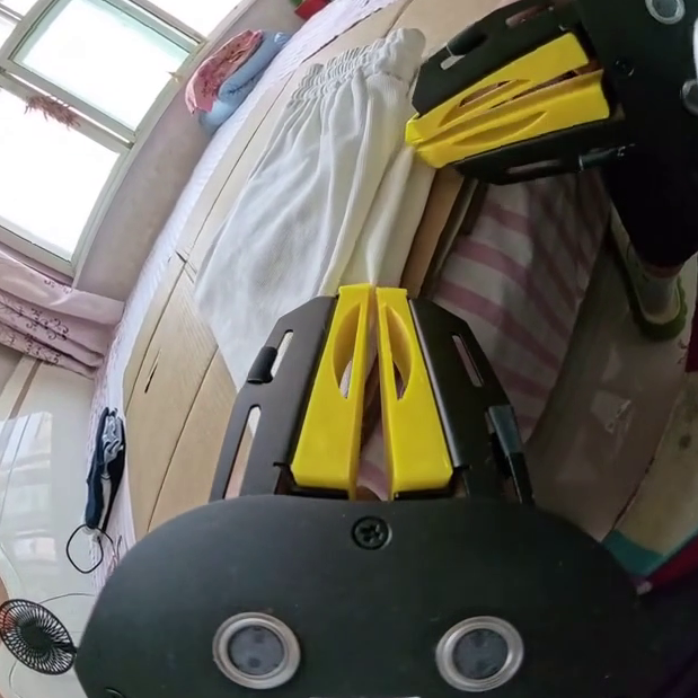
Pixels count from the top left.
(1) Looking at this photo, what's the depth of pixel [268, 24]? Give it in metres. A rough figure will do.
Solution: 1.7 m.
(2) Measure pixel [149, 98] to pixel [288, 528], straight line. Give it in metres. A rough figure will do.
Solution: 3.1 m.
(3) At what distance from the camera does pixel [244, 34] appear? Give it in metres. A rough figure will do.
Solution: 1.4 m.
(4) How far back from the lens is pixel [149, 98]? Give it in metres. A rough figure will do.
Solution: 1.7 m.
(5) What's the depth to pixel [190, 142]? Give it in metres. A rough figure will do.
Solution: 1.9 m.
(6) For my depth test, please say which of pixel [98, 354] and pixel [228, 549] is the farther object.
Solution: Pixel [98, 354].
